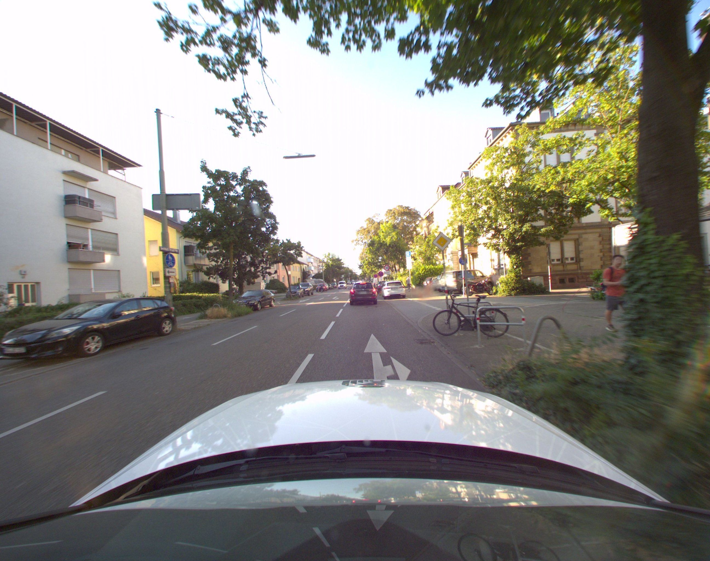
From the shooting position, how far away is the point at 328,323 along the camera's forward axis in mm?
9717

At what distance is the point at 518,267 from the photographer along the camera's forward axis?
18.5m

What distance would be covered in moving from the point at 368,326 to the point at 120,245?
75.0 ft

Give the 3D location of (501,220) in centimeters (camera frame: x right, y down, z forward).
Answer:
(877, -357, 1646)

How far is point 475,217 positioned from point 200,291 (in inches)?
1024

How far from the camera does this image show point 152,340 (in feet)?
29.3

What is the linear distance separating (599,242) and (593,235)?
2.20 feet

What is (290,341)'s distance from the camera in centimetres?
692

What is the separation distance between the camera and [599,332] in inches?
92.0

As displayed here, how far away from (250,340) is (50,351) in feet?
14.6

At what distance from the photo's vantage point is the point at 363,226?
52.4 meters

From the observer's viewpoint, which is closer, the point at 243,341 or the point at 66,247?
the point at 243,341

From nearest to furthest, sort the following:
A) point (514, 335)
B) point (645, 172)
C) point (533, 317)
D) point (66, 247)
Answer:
point (645, 172), point (514, 335), point (533, 317), point (66, 247)

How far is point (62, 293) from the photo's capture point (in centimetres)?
1657

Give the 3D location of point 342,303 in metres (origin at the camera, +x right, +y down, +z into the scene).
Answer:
(-1.27, 1.71, 19.12)

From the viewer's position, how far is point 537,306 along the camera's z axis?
10838 mm

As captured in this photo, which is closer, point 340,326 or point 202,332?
point 340,326

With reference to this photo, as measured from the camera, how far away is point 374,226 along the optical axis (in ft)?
150

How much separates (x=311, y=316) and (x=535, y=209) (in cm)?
1699

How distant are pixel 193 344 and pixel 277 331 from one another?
229 centimetres

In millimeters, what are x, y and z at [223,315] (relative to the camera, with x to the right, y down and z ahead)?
(-7303, 1957, 14224)

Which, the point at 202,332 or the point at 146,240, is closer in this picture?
the point at 202,332

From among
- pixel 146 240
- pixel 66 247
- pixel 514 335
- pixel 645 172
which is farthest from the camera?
pixel 146 240
